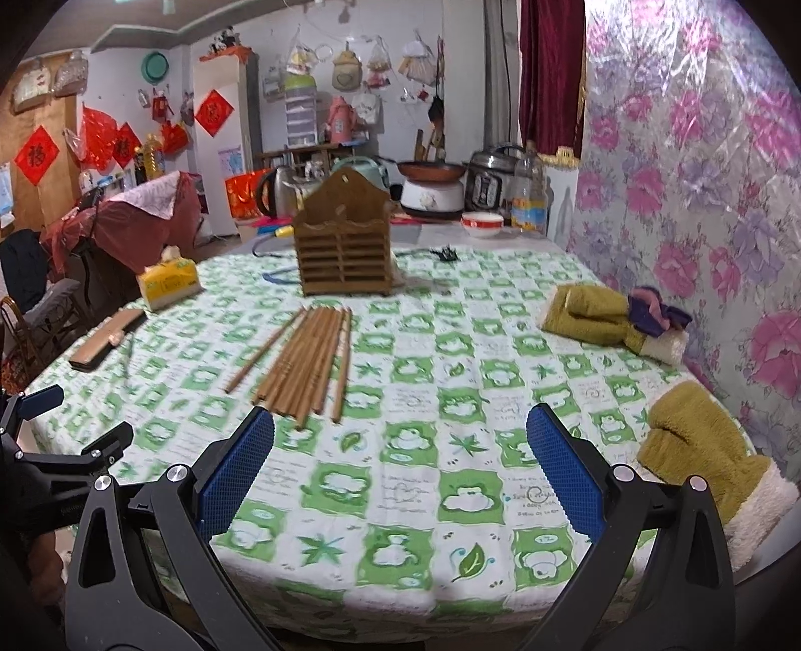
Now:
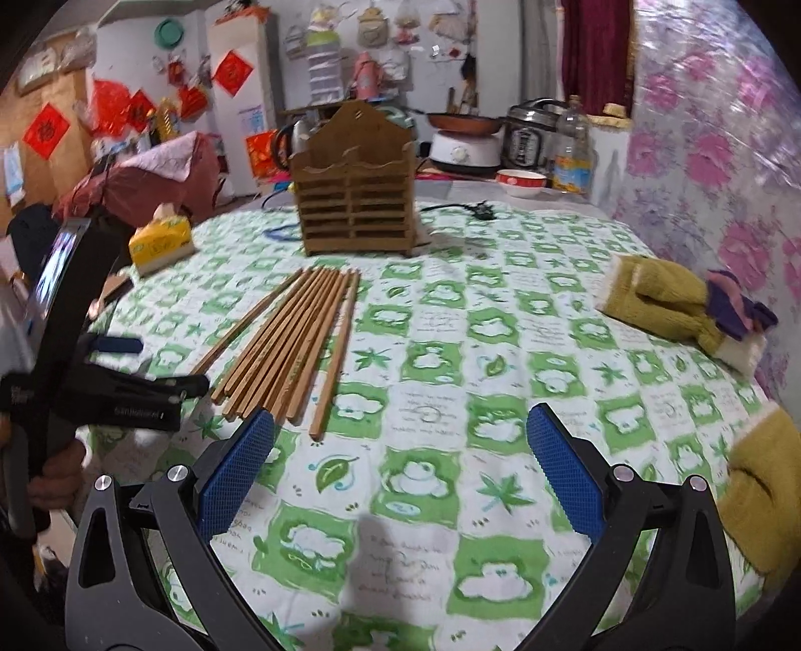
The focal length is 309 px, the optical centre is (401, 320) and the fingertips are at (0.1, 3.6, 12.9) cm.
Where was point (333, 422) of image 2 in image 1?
[347, 411]
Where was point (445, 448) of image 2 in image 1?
[425, 420]
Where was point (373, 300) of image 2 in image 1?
[364, 330]
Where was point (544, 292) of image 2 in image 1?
[495, 318]
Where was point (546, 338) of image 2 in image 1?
[495, 350]
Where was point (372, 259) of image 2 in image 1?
[359, 299]
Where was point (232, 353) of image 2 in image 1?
[259, 371]
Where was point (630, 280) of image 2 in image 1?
[563, 303]
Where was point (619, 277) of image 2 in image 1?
[555, 302]
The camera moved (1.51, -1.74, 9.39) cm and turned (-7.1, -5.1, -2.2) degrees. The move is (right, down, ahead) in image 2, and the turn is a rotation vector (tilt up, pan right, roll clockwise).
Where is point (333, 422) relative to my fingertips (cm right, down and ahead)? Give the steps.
Same point in image 1: (347, 411)
Lens distortion: small
Corrected for the turn = (347, 411) rotated by (7.1, 5.1, 2.2) degrees = (374, 368)
Shift in y = 368 - 422 = -54 px
Pixels from centre = 368 - 320 = 48 px
Depth = (focal length × move down - pixels from centre × move ahead) / shift = (309 × (-1.74) - 48 × 9.39) / (-54) = (-537.66 - 450.72) / (-54) = -988.38 / (-54) = 18.3 cm
Right of the camera ≈ -4.3 cm
Down from the camera ≈ 6.4 cm
Offset = (right, down, depth) - fingertips = (-4.3, 6.4, 18.3) - (0.1, 3.6, 12.9) = (-4.4, 2.8, 5.4) cm
Would closing now pinch that exact spot? no
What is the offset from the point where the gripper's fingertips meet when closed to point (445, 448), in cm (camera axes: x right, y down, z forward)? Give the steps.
Same point in image 1: (425, 420)
Lens distortion: small
Corrected for the turn = (425, 420) rotated by (7.1, 5.1, 2.2) degrees = (449, 381)
Shift in y = 381 - 448 = -67 px
Pixels from centre = 381 - 320 = 61 px
Depth = (focal length × move down - pixels from centre × move ahead) / shift = (309 × (-1.74) - 61 × 9.39) / (-67) = (-537.66 - 572.79) / (-67) = -1110.45 / (-67) = 16.6 cm
Right of the camera ≈ 2.5 cm
Down from the camera ≈ 7.4 cm
Offset = (right, down, depth) - fingertips = (2.5, 7.4, 16.6) - (0.1, 3.6, 12.9) = (2.4, 3.8, 3.7) cm
Would closing now pinch that exact spot? no
